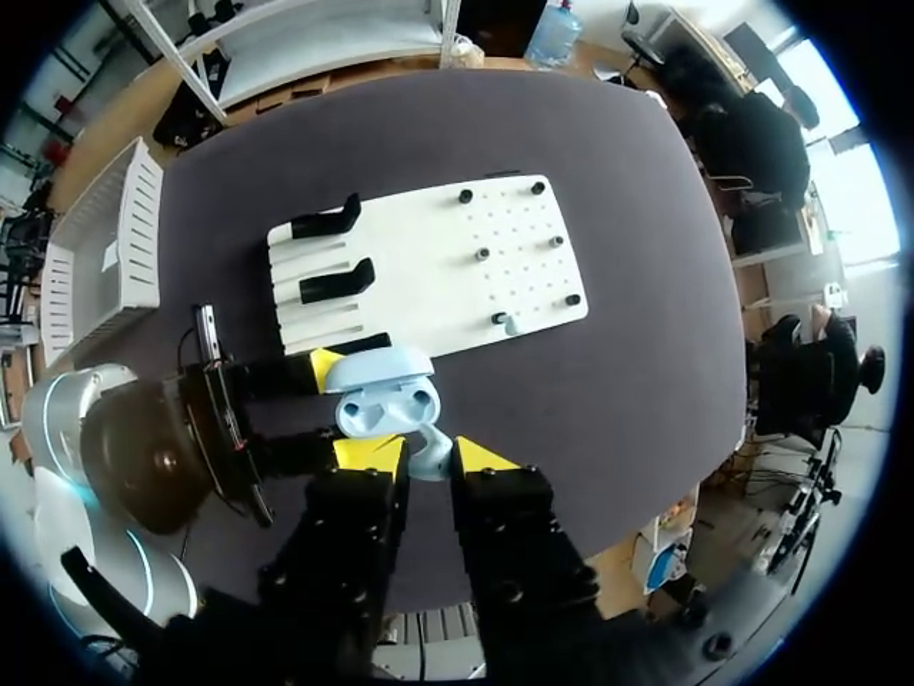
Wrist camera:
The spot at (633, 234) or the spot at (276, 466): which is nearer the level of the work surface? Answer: spot at (633, 234)
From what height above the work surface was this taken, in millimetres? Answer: 274
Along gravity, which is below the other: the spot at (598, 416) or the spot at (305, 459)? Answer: spot at (598, 416)
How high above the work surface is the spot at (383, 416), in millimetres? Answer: 136
